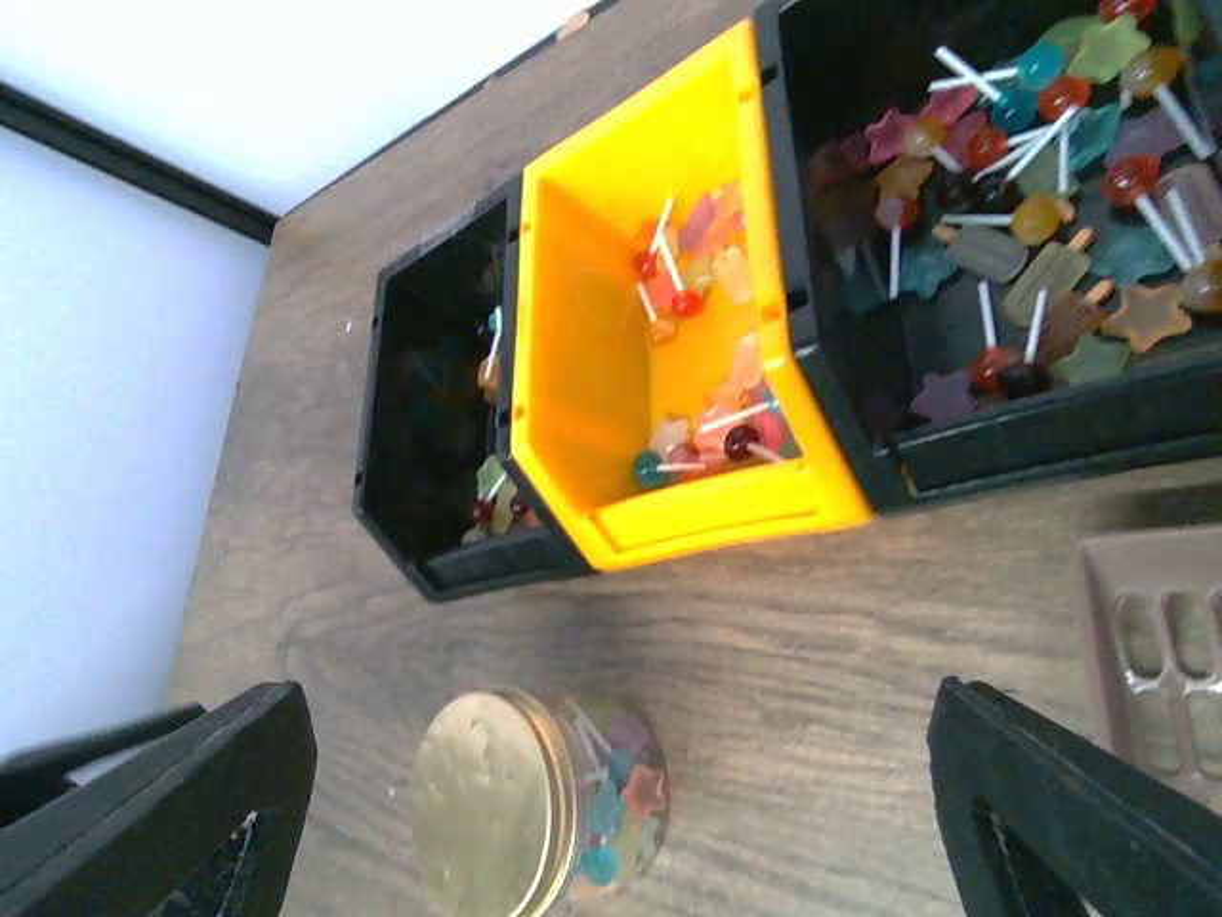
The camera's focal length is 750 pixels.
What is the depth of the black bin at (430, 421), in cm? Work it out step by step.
True size ≈ 18.3 cm
Opposite edges: (418, 244), (480, 590)
Size in the image = √((480 - 418)² + (590 - 244)²) = 352 px
Distance from the camera = focal length · true size / size in the image = 750 · 18.3 / 352 = 39.0 cm
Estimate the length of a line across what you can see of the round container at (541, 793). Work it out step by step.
True size ≈ 10.1 cm
Opposite edges: (415, 803), (667, 803)
Size in the image = 667 - 415 = 252 px
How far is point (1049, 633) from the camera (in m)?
0.226
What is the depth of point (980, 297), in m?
0.262
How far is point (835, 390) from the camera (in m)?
0.219
